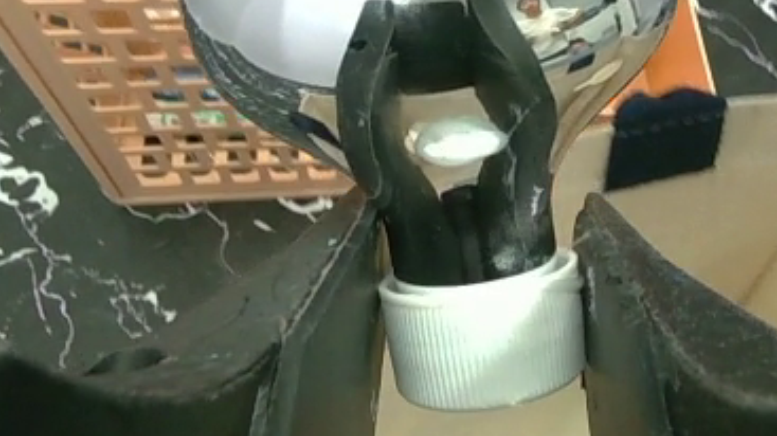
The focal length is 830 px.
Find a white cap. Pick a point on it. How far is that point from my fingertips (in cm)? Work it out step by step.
Where the fingertips would meet: at (482, 209), depth ≈ 14.9 cm
White cap: at (496, 341), depth ≈ 11.7 cm
Ahead = object depth - fingertip depth = 11.7 - 14.9 = -3.2 cm
Right of the fingertips ≈ 0.2 cm
Down from the fingertips ≈ 1.5 cm
Total distance = √(ahead² + right² + down²) = √((-3.2)² + 0.2² + 1.5²) = 3.5 cm
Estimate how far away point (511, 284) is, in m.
0.117
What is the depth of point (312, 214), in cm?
46.7
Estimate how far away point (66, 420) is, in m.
0.041
